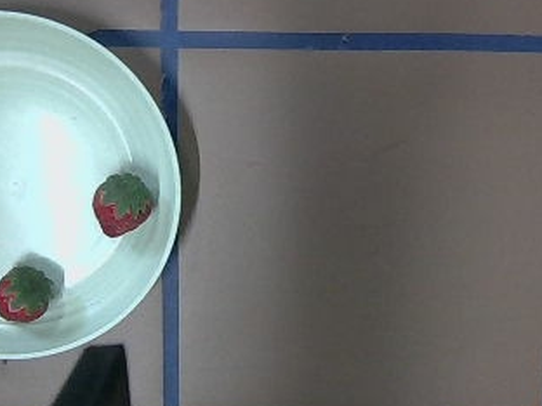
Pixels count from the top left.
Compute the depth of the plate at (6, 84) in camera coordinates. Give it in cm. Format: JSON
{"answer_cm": 46.6}
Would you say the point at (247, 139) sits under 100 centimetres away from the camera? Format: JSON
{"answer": true}
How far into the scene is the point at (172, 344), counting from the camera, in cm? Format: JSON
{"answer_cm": 50.6}
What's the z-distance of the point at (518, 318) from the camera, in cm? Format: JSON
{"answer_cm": 49.7}
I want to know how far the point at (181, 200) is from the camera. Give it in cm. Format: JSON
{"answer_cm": 48.5}
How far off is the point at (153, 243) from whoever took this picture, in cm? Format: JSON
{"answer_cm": 47.3}
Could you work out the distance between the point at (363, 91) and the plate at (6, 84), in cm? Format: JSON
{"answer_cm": 20.4}
